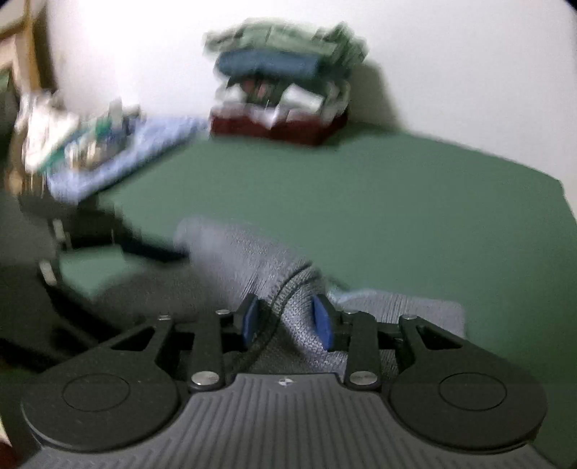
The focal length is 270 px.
Q: is the sweater at pixel (252, 260) more distant from the lens than the blue cloth at pixel (118, 164)
A: no
Q: At what distance from the camera does point (204, 241) appear, in cm? A rough figure will do.
A: 19 cm
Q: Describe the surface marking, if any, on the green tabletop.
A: Plain, with no pattern
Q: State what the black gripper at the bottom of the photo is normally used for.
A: It is used for grasping and holding objects.
Q: I'd like to know which is nearer the camera: point (253, 2) or point (105, 359).
A: point (105, 359)
Q: Which is at a greater distance from the camera, point (471, 324) or point (303, 74)?
A: point (303, 74)
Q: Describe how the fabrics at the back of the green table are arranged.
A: They are stacked in a pile on top of one another.
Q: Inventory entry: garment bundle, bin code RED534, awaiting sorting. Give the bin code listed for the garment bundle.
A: The bin code is RED534.
